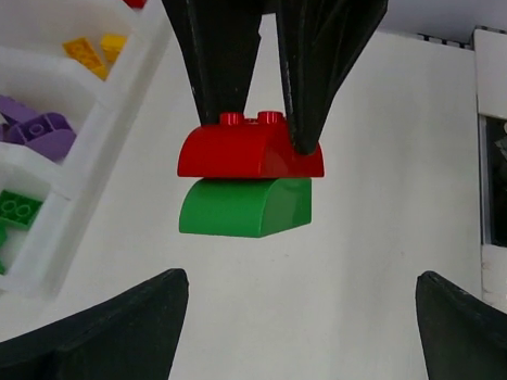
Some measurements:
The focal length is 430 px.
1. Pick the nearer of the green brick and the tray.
the green brick
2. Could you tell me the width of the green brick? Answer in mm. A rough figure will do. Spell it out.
nineteen millimetres
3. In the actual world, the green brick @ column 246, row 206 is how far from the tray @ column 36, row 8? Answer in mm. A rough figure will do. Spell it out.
five hundred seventy-two millimetres
